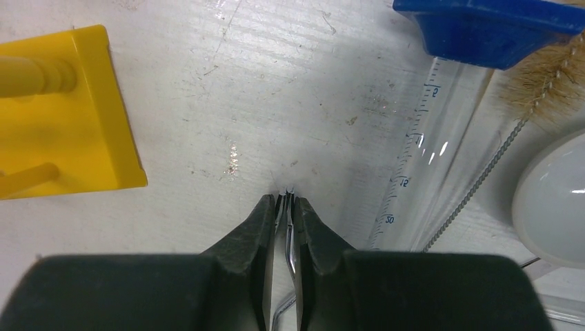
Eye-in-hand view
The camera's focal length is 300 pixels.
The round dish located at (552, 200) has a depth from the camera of 12.6 centimetres.
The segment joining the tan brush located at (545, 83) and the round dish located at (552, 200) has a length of 4.9 centimetres.
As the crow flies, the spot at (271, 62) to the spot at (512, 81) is 10.2 centimetres.
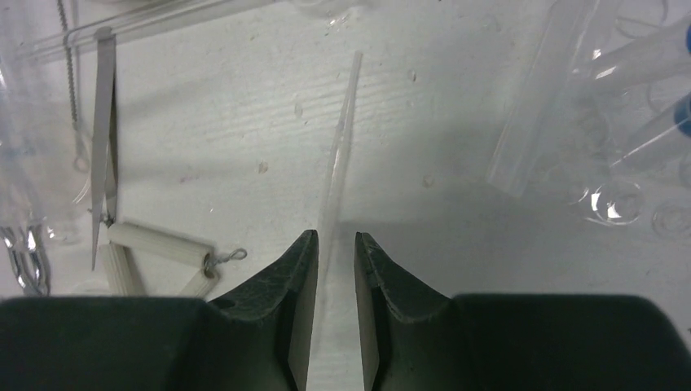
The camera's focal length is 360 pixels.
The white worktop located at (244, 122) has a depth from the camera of 17.0 centimetres.
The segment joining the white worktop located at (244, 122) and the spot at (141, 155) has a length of 6.0 centimetres.
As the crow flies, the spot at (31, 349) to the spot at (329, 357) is 16.9 centimetres.
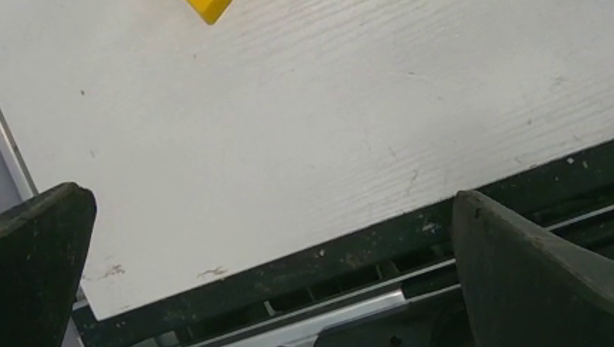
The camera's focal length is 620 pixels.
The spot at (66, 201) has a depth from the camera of 13.2 centimetres.
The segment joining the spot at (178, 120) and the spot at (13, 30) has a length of 12.7 centimetres.
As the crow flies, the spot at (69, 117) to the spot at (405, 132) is 21.3 centimetres.
